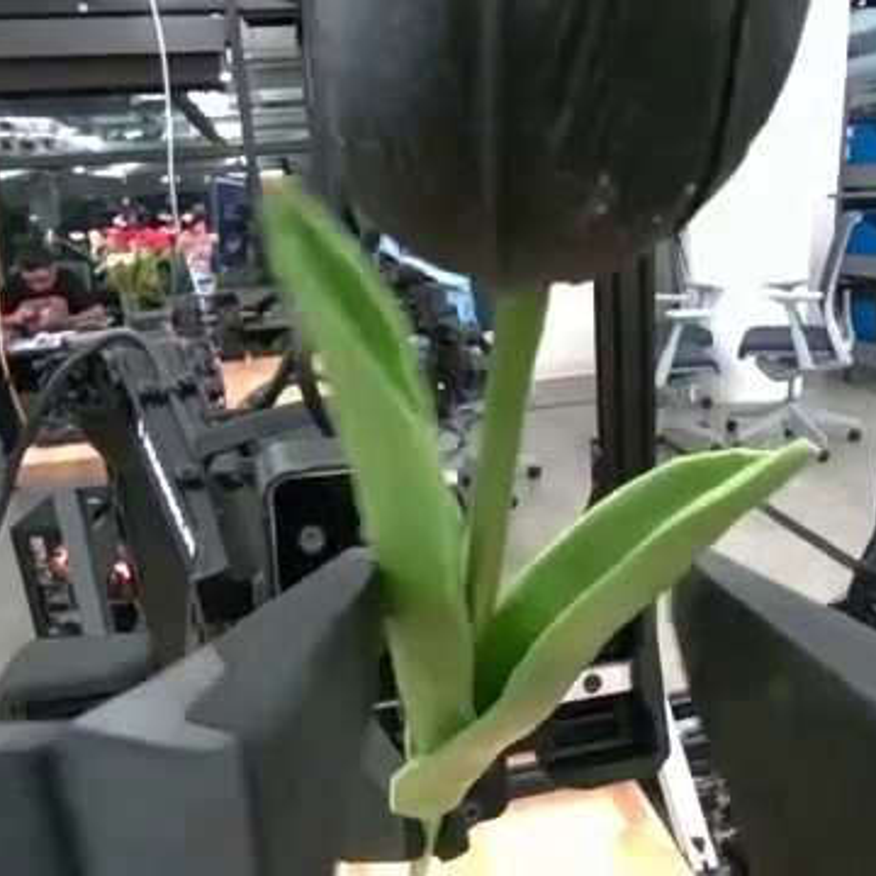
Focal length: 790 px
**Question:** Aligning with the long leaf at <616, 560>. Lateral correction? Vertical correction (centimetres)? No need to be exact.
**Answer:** 1 to the right, 1 up

